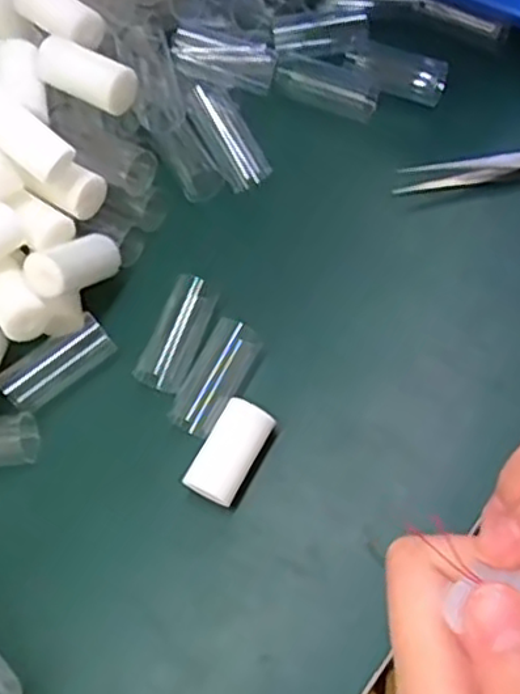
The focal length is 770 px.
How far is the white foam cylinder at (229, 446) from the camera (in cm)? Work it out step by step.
Edges: (255, 405), (203, 498)
Real size ≈ 4.4 cm
Size in the image = sqrt((255 - 203)^2 + (498 - 405)^2) = 107 px
Depth = focal length * real size / size in the image = 770 * 4.4 / 107 = 31.7 cm
